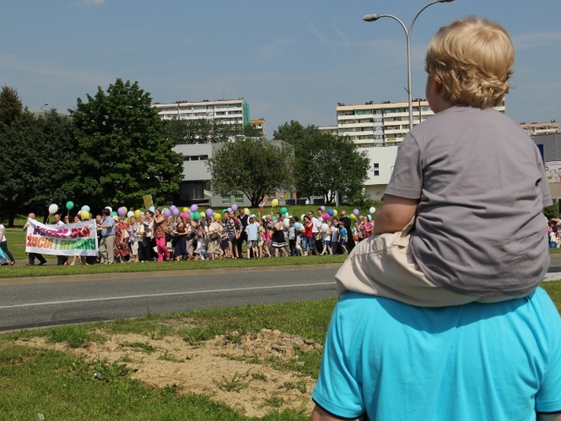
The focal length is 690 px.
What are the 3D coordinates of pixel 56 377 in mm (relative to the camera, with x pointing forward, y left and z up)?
(5745, 1884, -1403)

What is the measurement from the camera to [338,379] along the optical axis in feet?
6.61

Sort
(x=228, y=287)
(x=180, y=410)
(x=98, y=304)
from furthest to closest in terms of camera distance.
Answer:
(x=228, y=287) → (x=98, y=304) → (x=180, y=410)

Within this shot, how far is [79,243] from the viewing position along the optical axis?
21848 mm

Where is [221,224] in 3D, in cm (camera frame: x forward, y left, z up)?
(2577, 222, -54)

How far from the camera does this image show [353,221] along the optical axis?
36.6 metres

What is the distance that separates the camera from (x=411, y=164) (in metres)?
2.04

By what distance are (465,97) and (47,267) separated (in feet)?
58.3

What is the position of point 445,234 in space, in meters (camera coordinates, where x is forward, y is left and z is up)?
(1.96, -0.47, -0.07)

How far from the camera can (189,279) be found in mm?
16204

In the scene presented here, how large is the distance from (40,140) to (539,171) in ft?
227

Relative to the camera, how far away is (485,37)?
6.81 ft

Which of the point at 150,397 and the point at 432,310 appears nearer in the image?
the point at 432,310

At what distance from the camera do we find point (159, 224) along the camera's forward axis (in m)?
22.6

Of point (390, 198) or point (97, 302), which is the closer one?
point (390, 198)

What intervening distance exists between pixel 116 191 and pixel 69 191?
14.0 feet

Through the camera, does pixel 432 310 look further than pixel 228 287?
No

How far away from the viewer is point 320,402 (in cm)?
203

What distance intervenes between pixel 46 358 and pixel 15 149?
64.9m

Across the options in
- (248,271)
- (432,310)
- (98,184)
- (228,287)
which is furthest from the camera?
(98,184)

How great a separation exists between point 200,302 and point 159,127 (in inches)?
2302

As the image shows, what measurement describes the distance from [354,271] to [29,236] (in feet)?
69.9

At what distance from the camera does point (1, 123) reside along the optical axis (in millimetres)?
76540
